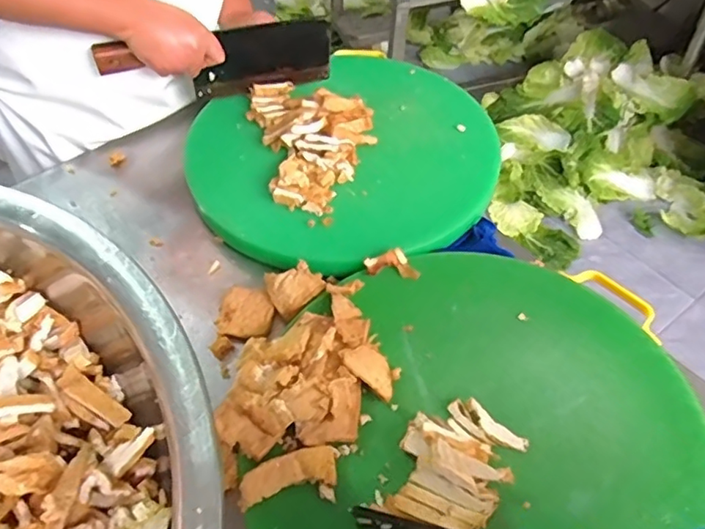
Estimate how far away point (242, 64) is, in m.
0.75
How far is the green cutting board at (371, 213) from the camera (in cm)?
73.4
